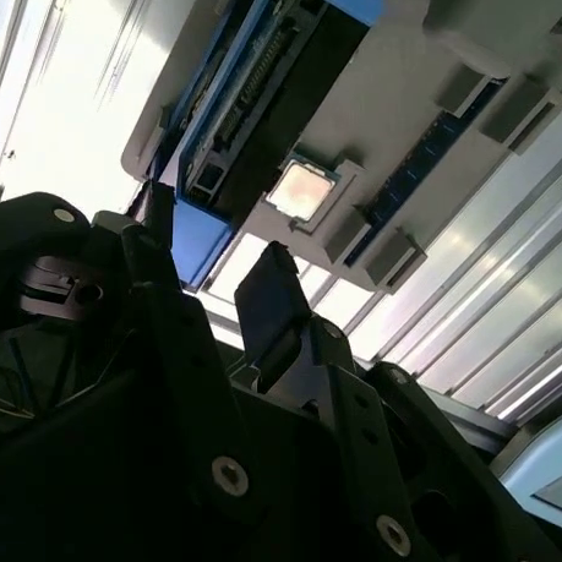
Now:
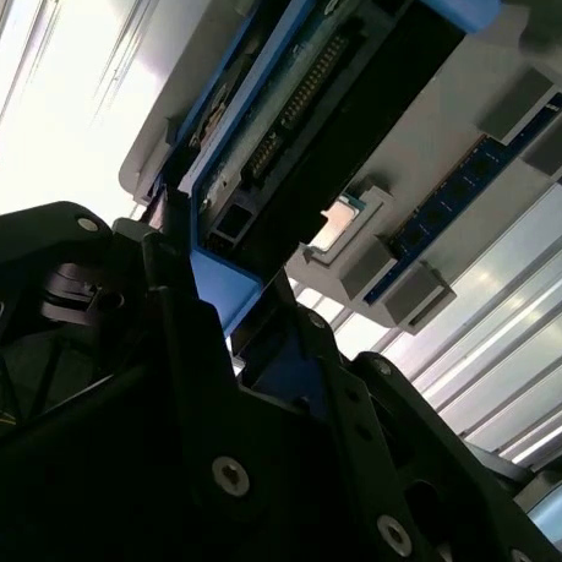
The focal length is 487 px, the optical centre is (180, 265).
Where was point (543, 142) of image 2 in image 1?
[495, 114]
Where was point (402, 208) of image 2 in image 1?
[374, 179]
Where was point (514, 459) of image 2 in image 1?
[500, 415]
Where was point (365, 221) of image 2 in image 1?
[341, 191]
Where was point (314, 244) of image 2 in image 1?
[295, 213]
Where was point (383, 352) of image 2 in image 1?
[369, 314]
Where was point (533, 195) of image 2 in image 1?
[493, 162]
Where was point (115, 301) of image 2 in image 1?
moved
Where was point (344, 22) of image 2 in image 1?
[282, 21]
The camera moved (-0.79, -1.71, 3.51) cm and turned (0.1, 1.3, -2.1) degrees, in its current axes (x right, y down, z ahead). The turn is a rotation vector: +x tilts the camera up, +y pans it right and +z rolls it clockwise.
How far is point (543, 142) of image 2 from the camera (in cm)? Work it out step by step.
Same point in image 1: (495, 114)
Lens distortion: small
Corrected for the turn = (495, 114) rotated by (-0.1, -1.3, 2.1) degrees = (485, 128)
Disparity in x = 485 - 543 = -58 px
Pixels from centre = 485 - 180 = 305 px
Depth = (focal length × move right - pixels from centre × move ahead) / disparity = (487 × (-0.79) - 305 × 3.51) / (-58) = (-384.73 - 1070.55) / (-58) = -1455.28 / (-58) = 25.1 cm
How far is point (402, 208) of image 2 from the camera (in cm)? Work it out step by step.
Same point in image 1: (374, 179)
Lens distortion: small
Corrected for the turn = (374, 179) rotated by (-0.1, -1.3, 2.1) degrees = (364, 188)
Disparity in x = 364 - 402 = -38 px
Pixels from centre = 364 - 180 = 184 px
Depth = (focal length × move right - pixels from centre × move ahead) / disparity = (487 × (-0.79) - 184 × 3.51) / (-38) = (-384.73 - 645.84) / (-38) = -1030.57 / (-38) = 27.1 cm
